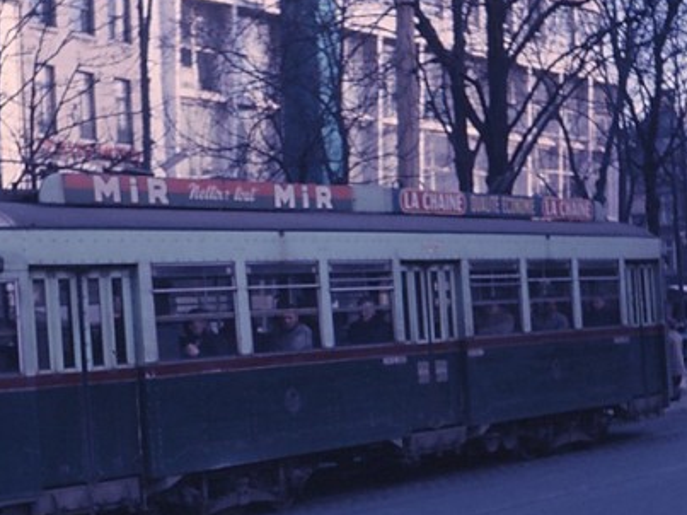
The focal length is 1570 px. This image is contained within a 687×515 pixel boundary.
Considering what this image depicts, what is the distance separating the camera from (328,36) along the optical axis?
92.1 ft

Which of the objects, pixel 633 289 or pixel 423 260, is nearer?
pixel 423 260

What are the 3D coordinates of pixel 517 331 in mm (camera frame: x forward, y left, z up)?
(20378, -2245, -960)

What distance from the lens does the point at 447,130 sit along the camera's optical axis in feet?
98.9

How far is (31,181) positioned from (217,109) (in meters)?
15.4

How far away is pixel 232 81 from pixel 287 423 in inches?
1123

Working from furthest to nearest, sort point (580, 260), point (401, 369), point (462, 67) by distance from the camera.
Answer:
point (462, 67) → point (580, 260) → point (401, 369)

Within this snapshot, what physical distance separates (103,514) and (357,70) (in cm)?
2250

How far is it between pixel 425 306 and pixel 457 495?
251 cm

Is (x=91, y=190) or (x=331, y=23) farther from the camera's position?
(x=331, y=23)

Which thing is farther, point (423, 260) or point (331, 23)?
point (331, 23)

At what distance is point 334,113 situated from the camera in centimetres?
2748

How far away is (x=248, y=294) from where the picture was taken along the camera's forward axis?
16.1 metres

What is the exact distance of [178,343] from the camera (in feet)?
50.2

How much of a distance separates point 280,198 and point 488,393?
13.9 feet

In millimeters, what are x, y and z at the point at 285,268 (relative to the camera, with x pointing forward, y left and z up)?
(16606, 613, -117)

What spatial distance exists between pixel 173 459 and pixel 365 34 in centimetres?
1461

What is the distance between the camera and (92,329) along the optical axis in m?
14.6

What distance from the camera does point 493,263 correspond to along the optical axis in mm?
19989

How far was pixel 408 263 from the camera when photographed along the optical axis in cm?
1848

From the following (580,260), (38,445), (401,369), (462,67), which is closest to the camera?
(38,445)

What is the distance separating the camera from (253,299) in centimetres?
1620

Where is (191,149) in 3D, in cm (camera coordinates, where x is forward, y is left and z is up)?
(3095, 299, 214)
